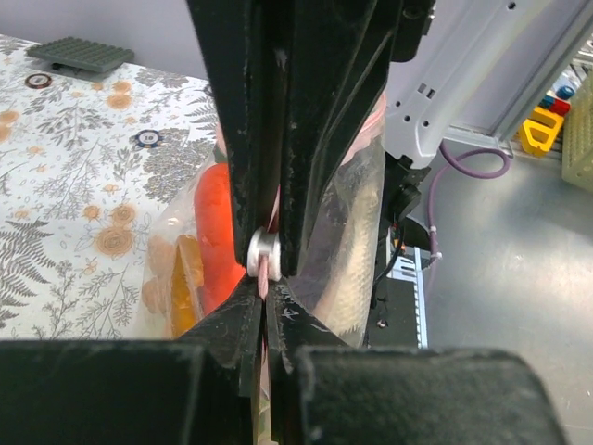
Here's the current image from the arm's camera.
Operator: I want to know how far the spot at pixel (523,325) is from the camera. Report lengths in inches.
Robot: 20
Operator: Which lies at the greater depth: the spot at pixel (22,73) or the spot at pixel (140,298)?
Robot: spot at pixel (22,73)
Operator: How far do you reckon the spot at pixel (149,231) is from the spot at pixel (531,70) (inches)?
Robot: 25
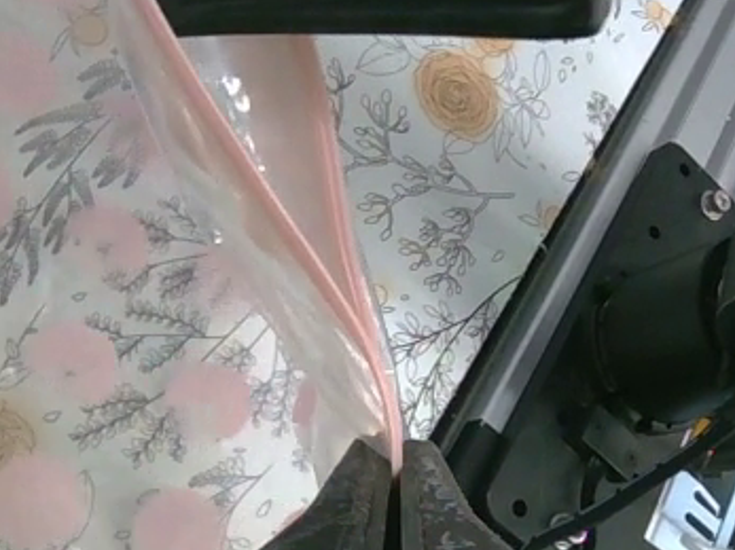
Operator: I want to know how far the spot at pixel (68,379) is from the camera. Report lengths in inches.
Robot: 11
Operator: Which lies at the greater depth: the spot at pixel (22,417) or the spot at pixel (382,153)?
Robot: spot at pixel (382,153)
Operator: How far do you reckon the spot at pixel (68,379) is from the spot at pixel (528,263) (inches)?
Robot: 7
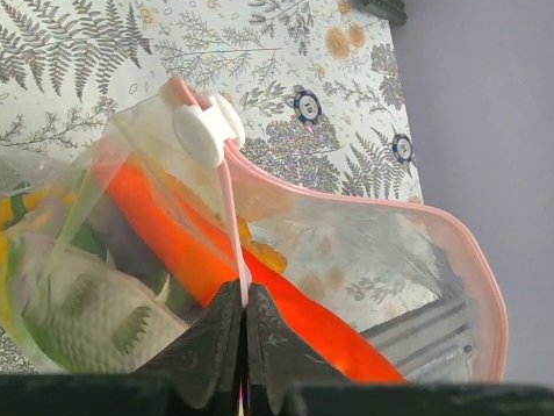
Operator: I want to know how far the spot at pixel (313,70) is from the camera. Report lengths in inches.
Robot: 23
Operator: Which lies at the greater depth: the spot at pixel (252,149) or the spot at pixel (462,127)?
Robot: spot at pixel (462,127)
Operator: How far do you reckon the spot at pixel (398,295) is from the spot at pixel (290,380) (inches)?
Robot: 23
